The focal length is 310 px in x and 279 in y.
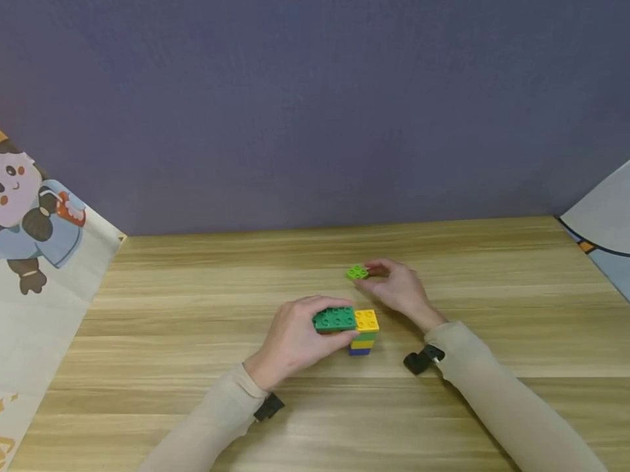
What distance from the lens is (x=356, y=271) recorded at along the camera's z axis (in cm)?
62.3

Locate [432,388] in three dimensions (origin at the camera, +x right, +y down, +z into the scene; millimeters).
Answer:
(175, 257, 491)

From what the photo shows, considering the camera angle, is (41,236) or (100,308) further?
(100,308)

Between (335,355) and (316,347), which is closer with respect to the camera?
(316,347)

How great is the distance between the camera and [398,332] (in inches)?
22.18

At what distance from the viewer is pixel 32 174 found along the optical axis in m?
0.480

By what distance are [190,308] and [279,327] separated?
275 mm

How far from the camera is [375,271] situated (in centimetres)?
62.5

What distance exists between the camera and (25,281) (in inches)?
17.36

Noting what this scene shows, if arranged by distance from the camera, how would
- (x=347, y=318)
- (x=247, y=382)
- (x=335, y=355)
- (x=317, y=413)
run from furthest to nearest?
(x=335, y=355) > (x=317, y=413) > (x=347, y=318) > (x=247, y=382)

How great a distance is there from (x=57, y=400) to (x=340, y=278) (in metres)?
0.550

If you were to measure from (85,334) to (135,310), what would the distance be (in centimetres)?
10.1

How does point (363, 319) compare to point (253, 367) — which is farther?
point (363, 319)

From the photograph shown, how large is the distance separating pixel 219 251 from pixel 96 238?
0.902 feet

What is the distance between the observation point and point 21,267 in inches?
17.23

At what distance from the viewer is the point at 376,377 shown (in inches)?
19.73

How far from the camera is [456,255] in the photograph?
2.197 ft

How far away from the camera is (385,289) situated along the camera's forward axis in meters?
0.538

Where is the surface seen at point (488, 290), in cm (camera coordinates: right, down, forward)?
(31.9, 11.3, 61.7)

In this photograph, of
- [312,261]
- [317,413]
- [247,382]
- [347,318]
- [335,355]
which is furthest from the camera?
[312,261]

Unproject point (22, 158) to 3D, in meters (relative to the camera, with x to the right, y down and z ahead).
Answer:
(-0.496, -0.147, 0.463)

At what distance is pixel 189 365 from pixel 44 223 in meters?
0.384

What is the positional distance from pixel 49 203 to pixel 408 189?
794mm
